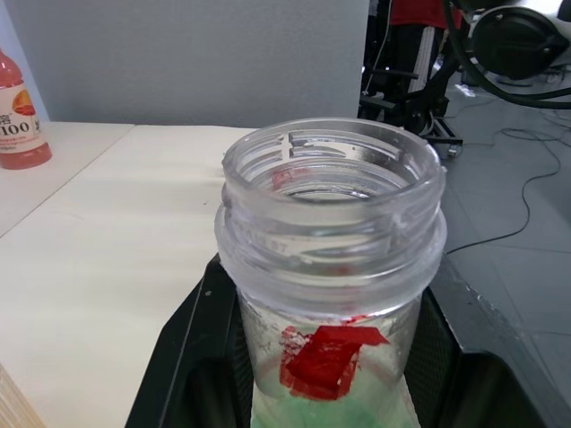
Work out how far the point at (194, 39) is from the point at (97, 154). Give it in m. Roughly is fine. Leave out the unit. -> 0.25
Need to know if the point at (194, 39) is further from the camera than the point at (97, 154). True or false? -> true
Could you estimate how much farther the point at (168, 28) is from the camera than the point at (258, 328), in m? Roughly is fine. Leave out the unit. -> 0.52
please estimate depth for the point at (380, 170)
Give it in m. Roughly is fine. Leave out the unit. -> 0.07
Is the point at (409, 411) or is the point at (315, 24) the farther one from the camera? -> point at (315, 24)
